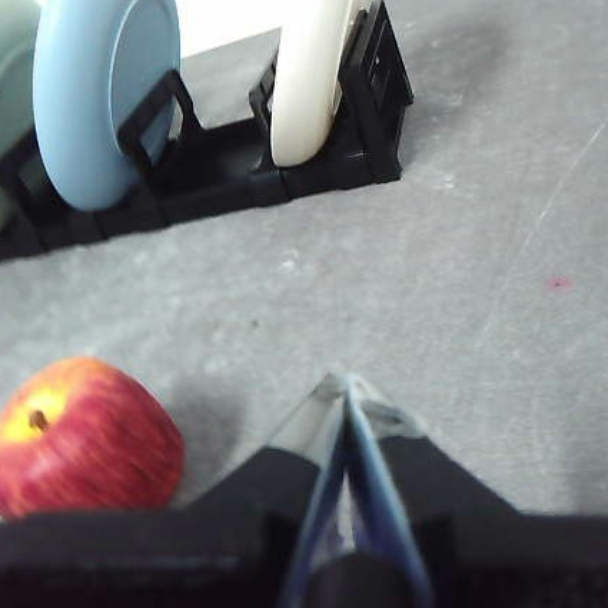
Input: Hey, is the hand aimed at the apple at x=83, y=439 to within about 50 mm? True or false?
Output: False.
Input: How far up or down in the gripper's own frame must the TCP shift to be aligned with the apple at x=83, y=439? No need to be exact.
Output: Move the gripper 3 in down.
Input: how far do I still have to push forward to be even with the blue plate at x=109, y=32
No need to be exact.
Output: 12 in in the pointing direction.
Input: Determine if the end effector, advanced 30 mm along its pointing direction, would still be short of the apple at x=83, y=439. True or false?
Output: True.
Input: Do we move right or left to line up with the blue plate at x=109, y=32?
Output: Easy: left.
